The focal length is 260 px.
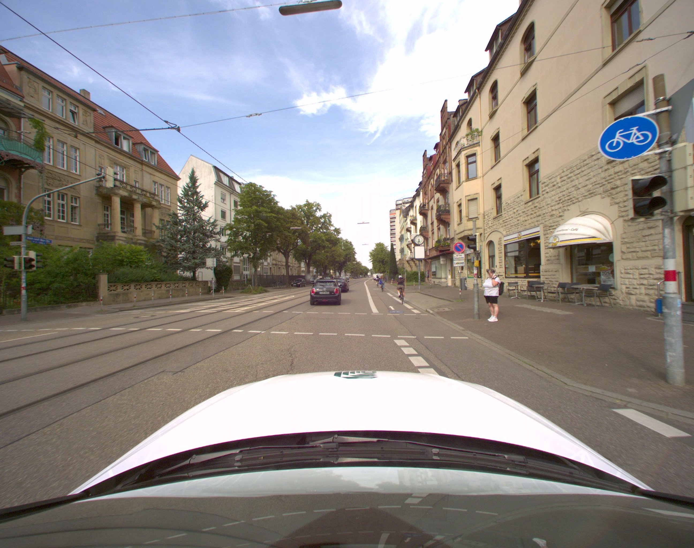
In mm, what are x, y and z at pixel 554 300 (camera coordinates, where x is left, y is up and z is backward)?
(-8796, -1211, -11263)

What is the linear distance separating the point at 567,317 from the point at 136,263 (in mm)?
27097

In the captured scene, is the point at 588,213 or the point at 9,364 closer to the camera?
the point at 9,364

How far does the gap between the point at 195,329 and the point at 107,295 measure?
14812mm

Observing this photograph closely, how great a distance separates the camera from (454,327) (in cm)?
778

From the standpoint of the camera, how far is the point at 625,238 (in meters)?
8.56

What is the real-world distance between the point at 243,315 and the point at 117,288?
1382 centimetres

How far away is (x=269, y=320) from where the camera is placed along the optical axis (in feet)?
30.6

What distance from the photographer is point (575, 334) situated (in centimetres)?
600

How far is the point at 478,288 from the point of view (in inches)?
347

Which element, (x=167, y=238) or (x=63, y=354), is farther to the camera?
(x=167, y=238)

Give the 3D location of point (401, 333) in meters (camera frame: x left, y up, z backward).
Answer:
(-1.37, -1.63, -7.11)

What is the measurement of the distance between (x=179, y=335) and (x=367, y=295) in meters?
16.1

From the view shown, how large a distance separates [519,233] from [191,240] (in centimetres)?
2791

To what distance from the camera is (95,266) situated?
16755 millimetres

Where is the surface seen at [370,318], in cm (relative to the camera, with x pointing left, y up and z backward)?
(-72, -170, -970)

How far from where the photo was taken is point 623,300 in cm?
868

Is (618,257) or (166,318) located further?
(166,318)

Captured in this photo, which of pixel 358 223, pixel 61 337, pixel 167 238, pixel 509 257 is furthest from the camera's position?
pixel 358 223

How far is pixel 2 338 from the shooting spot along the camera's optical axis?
24.1ft

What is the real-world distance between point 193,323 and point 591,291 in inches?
581

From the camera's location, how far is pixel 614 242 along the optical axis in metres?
8.98

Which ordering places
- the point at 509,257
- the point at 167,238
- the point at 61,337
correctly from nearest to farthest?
the point at 61,337
the point at 509,257
the point at 167,238
